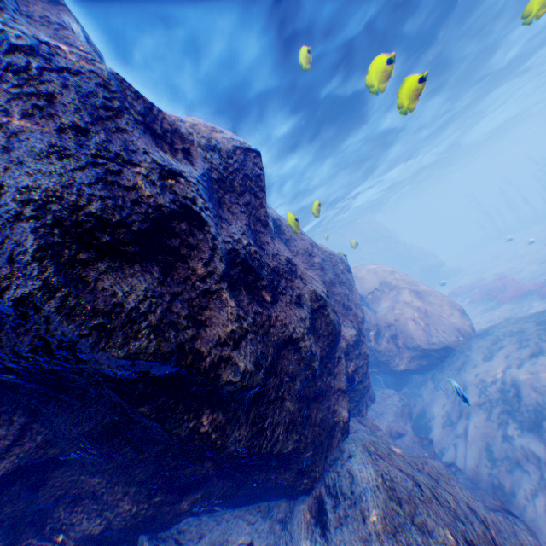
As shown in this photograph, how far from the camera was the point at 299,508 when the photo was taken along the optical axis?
3938 millimetres

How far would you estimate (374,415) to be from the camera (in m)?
10.1

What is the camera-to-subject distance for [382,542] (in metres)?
2.89

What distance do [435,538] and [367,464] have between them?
0.90 meters

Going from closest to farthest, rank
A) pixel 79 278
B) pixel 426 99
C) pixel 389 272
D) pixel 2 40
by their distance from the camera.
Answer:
pixel 79 278 → pixel 2 40 → pixel 389 272 → pixel 426 99

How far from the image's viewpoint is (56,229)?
174 cm

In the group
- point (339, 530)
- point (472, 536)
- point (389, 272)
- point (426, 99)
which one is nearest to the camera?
point (339, 530)

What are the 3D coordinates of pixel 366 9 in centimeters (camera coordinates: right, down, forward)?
(286, -804, 834)

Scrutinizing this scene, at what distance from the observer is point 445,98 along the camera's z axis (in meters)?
17.4

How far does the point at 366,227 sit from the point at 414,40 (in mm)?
30451

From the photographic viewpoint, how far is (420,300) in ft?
41.2

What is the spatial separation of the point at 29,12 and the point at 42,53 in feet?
9.77

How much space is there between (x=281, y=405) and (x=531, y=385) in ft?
23.0

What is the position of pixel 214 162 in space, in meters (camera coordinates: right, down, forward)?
(-0.76, -1.43, 3.53)

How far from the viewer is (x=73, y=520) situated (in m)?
3.44

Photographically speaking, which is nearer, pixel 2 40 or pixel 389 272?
pixel 2 40

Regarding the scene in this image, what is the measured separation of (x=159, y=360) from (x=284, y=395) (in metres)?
1.81

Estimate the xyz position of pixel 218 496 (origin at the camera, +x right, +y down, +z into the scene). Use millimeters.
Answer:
(-808, 3339, 4070)

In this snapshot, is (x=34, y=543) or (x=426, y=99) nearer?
(x=34, y=543)

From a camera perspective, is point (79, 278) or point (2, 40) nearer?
point (79, 278)

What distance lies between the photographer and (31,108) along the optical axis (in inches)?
77.6

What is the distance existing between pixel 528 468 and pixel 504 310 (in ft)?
42.4

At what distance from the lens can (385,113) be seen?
592 inches
